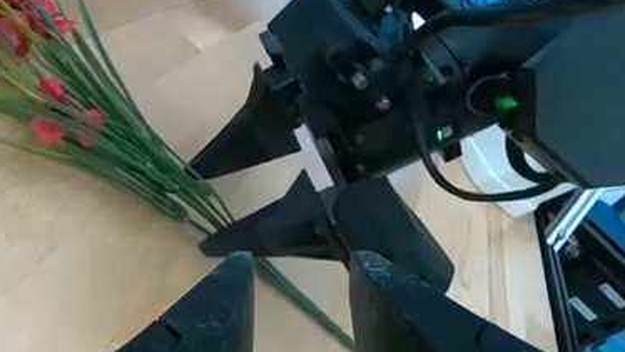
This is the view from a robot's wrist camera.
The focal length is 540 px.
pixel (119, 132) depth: 28.0 centimeters
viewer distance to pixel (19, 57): 26.4 centimeters
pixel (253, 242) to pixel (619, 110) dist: 16.5 centimeters
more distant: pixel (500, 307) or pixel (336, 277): pixel (500, 307)
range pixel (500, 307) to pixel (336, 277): 21.1 centimeters
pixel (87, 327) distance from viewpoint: 22.2 centimeters
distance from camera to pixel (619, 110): 21.8 centimeters
